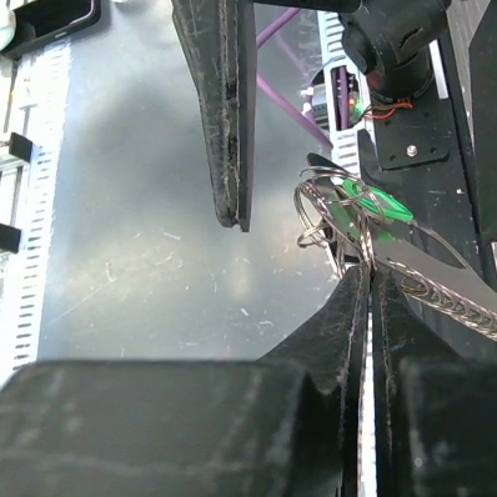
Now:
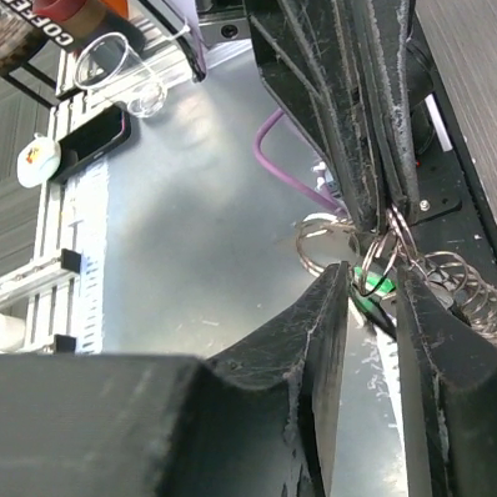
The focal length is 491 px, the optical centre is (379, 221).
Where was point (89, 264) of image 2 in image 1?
[41, 153]
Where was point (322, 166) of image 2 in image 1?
[310, 92]
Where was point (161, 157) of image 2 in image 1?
[133, 51]
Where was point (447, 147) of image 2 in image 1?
[443, 95]
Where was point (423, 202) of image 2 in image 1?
[411, 148]
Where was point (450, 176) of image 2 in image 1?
[441, 125]
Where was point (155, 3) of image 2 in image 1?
out of view
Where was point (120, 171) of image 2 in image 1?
[84, 58]
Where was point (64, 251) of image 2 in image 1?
[13, 135]
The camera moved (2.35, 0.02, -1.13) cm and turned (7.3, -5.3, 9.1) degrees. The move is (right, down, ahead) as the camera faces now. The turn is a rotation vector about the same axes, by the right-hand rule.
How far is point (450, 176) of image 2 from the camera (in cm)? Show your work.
Same point in image 1: (441, 125)
Lens distortion: small
With the camera's turn undone = (441, 125) rotated by (-7.3, 5.3, -9.1) degrees = (475, 175)
Parallax in x = 475 - 450 = 25 px
Pixels from centre = 475 - 379 = 96 px
Depth = (focal length × move right - pixels from centre × move ahead) / parallax = (491 × 2.35 - 96 × (-1.13)) / 25 = (1153.85 - (-108.48)) / 25 = 1262.33 / 25 = 50.5 cm
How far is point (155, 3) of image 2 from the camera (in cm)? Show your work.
Same point in image 1: out of view, so can't triangulate
Depth by eye ≈ 63.1 cm
